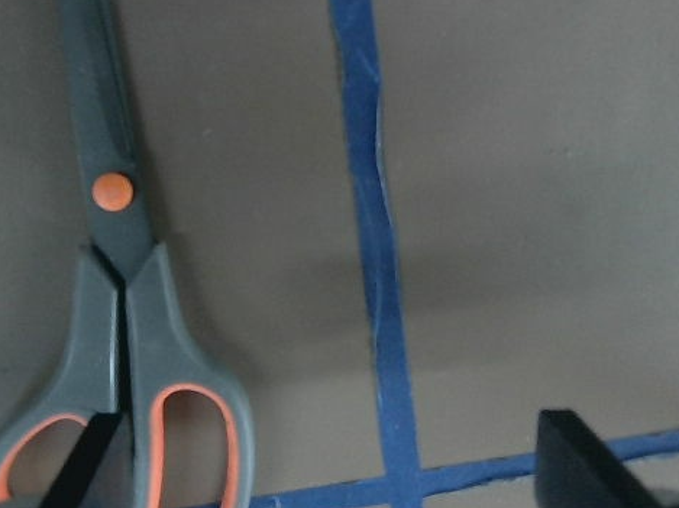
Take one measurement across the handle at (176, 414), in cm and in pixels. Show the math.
Real size ≈ 3.2 cm
Endpoints: (135, 414), (249, 415)
Size in pixels = sqrt((249 - 135)^2 + (415 - 414)^2) = 114 px
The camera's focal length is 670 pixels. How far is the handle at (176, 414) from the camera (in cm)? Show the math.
Depth = focal length * real size / size in pixels = 670 * 3.2 / 114 = 18.8 cm
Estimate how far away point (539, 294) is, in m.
0.196
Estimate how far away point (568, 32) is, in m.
0.179
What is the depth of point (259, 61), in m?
0.178
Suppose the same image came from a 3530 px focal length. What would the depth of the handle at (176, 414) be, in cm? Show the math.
Depth = focal length * real size / size in pixels = 3530 * 3.2 / 114 = 99.1 cm
